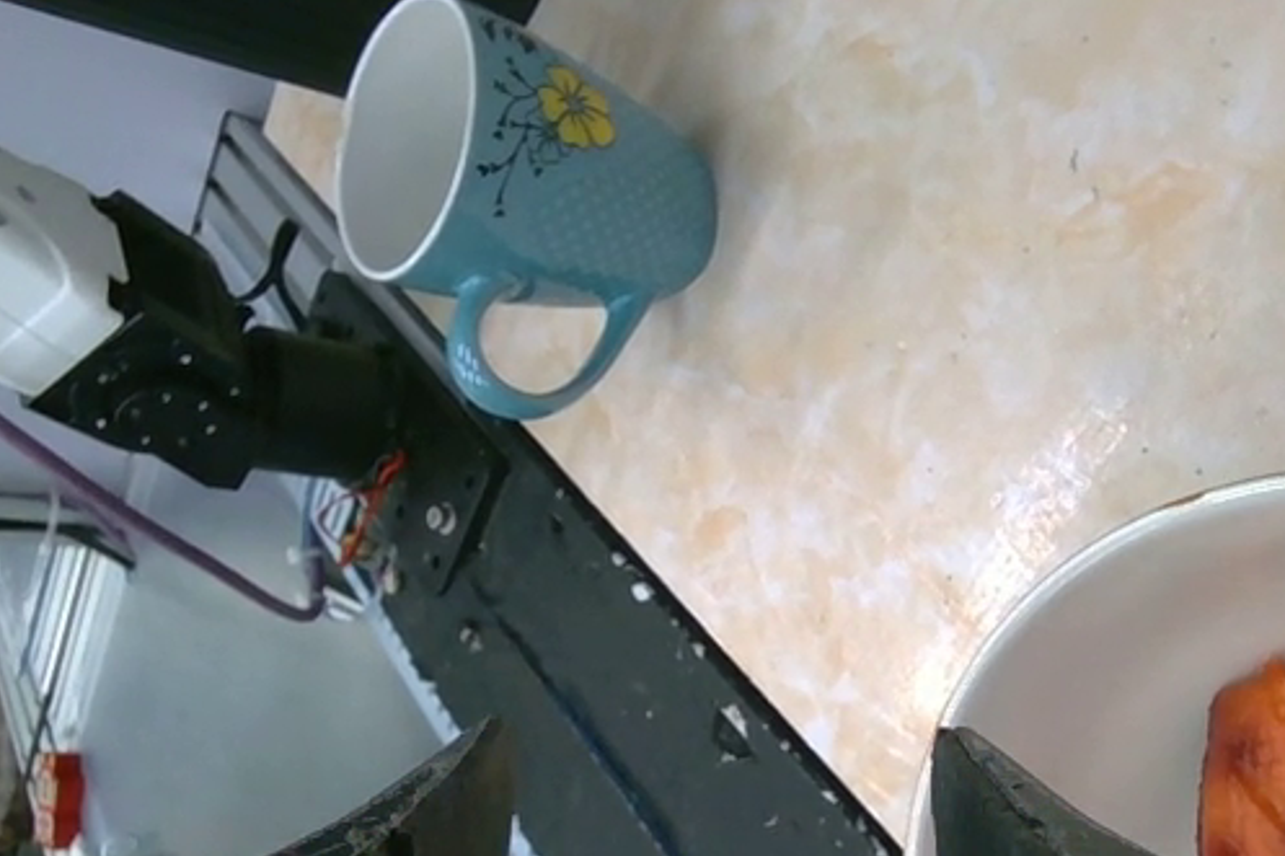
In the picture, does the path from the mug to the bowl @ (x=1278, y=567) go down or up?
down

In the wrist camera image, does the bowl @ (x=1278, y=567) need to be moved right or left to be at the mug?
left

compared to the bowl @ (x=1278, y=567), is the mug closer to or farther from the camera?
farther

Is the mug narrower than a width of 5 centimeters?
no

